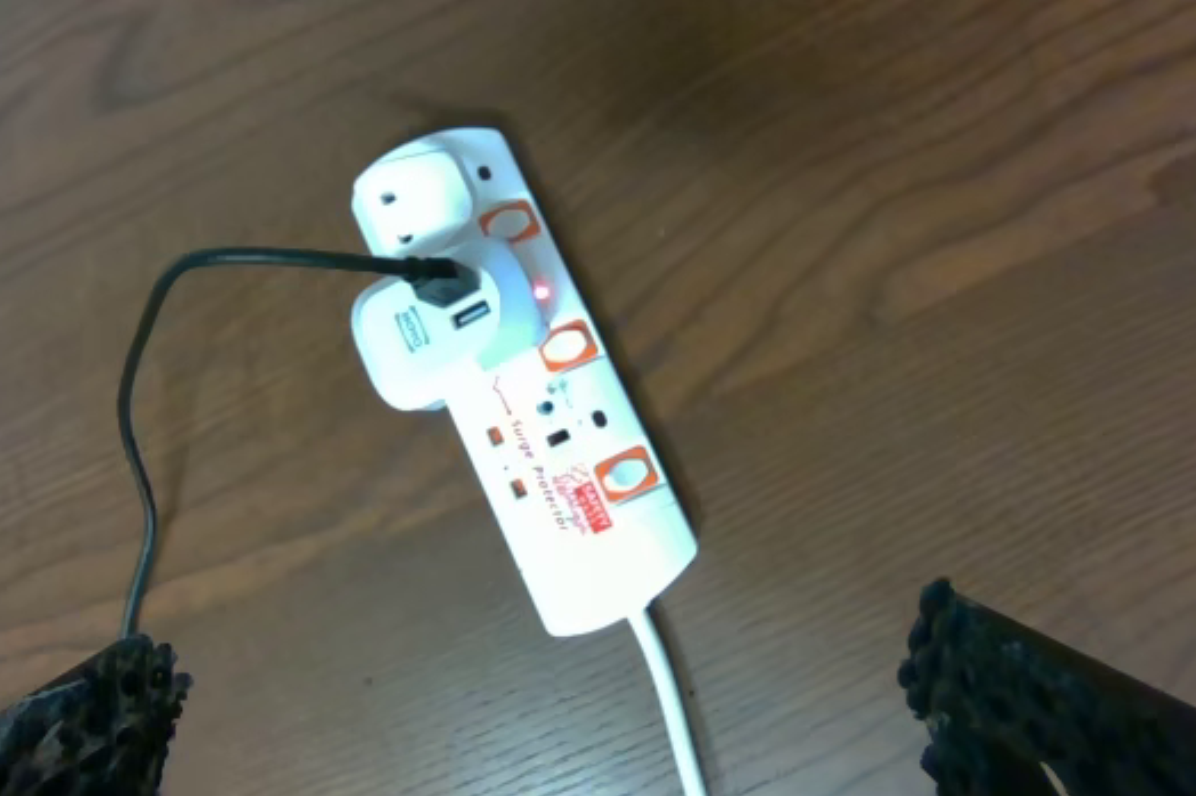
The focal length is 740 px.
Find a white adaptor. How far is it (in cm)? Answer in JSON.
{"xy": [500, 359], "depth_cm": 26.2}
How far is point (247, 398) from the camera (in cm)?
34.1
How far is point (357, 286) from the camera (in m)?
0.332
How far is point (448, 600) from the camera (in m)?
0.315
